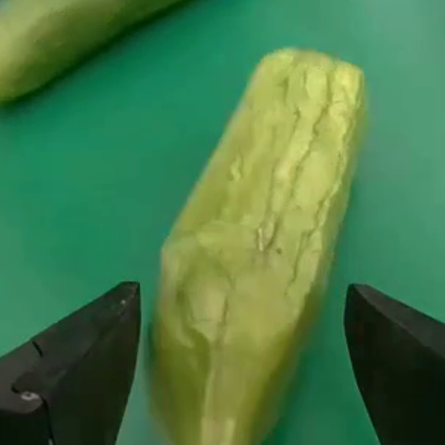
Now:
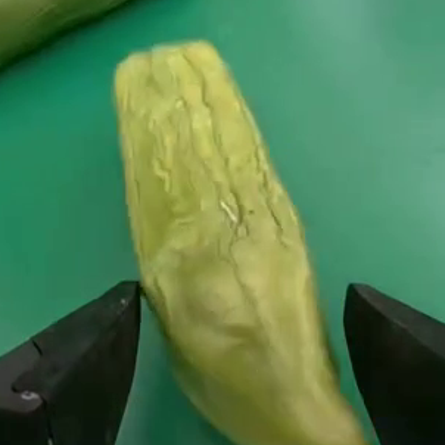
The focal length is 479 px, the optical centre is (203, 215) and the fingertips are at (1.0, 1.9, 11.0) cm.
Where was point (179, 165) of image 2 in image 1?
[252, 174]
